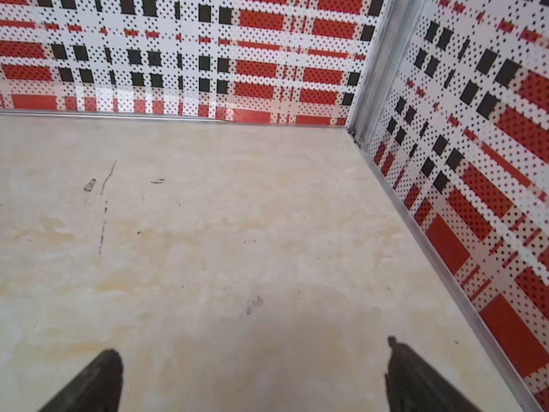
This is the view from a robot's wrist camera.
Operator: distance from camera to pixel (51, 209)?
Robot: 31.8 cm
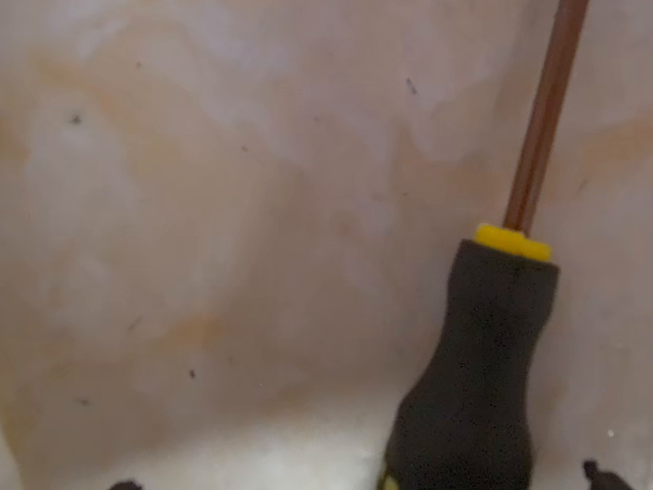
Operator: distance from camera to pixel (73, 383)?
Robot: 12.2 cm
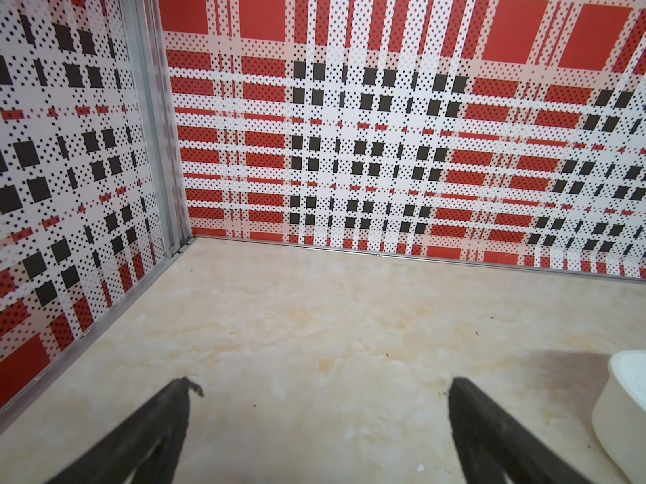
Operator: distance from camera to pixel (563, 290)?
Robot: 45.3 cm
